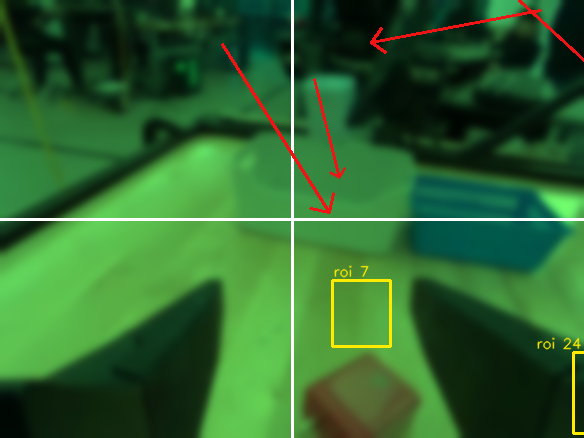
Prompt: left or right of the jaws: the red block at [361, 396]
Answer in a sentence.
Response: With the gripper as reference, the red block at [361, 396] sits to the right.

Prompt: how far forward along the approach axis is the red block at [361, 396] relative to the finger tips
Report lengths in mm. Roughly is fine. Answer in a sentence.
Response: Along where the gripper points, the separation between its tips and the red block at [361, 396] is 88 mm.

